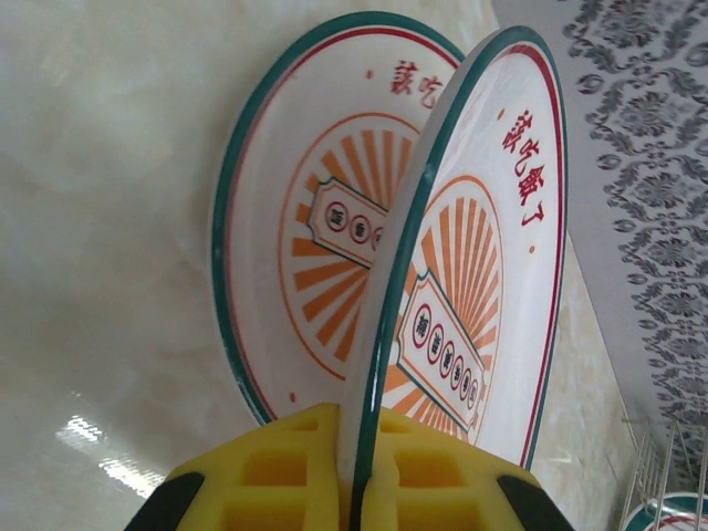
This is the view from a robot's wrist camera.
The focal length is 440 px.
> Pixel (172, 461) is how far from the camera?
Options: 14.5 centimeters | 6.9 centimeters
14.5 centimeters
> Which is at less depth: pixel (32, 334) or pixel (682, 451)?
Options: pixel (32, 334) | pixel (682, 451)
pixel (32, 334)
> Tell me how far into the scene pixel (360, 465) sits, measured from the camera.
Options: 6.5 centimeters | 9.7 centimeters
6.5 centimeters
